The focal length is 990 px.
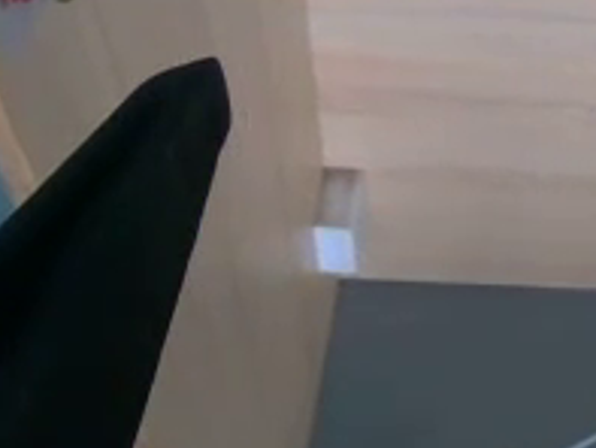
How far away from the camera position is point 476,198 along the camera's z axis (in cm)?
109.1

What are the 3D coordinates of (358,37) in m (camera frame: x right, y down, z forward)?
(0.058, -0.171, 0.937)

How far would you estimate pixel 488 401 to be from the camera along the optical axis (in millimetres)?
1131

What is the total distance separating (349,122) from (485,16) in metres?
0.196

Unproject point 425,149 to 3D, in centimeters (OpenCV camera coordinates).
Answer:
(13.4, -7.5, 104.4)

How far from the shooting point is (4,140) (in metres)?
0.388

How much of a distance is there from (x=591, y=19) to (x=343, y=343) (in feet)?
1.624

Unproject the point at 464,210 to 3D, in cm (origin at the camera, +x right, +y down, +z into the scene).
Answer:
(18.6, -1.3, 111.2)

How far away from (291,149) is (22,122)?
51.7 centimetres

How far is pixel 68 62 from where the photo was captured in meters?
0.417

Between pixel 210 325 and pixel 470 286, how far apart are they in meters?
0.603

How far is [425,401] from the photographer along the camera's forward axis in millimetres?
1141

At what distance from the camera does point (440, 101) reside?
986 millimetres

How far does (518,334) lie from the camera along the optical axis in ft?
3.827

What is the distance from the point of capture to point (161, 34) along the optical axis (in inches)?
20.80

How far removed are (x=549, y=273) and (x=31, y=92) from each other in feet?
2.928

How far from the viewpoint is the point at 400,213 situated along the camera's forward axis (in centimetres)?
113.1
